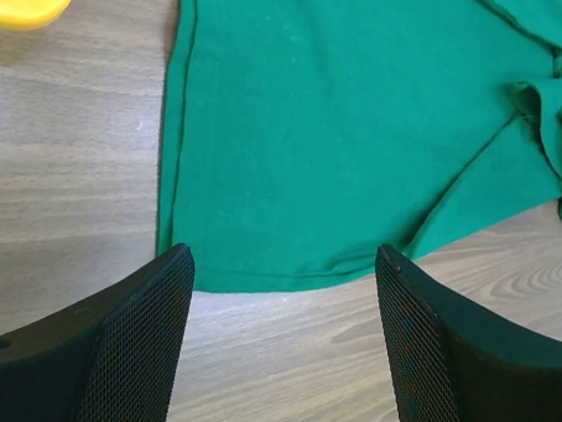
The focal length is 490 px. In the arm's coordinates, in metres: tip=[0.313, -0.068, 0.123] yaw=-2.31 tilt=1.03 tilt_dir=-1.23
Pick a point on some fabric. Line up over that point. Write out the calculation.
Fabric: at (404, 69)
Spot straight below the gripper: (148, 221)
Gap right in the image ~ 0.186 m
Gap up in the image ~ 0.098 m
Image right, in the arm's axes = (cos(yaw), sin(yaw)) = (cos(-2.31), sin(-2.31)) = (-0.674, -0.739)
Image up, in the arm's axes = (-sin(yaw), cos(yaw)) = (0.739, -0.674)
Move = gap right * image right + gap up * image up = 0.186 * (-0.674, -0.739) + 0.098 * (0.739, -0.674) = (-0.053, -0.204) m
New position = tip + move = (0.313, -0.068) + (-0.053, -0.204) = (0.260, -0.272) m
Length of the move = sqrt((-0.053)**2 + (-0.204)**2) = 0.211 m
Lined up already (within 0.02 m)? 0.211 >= 0.02, so no
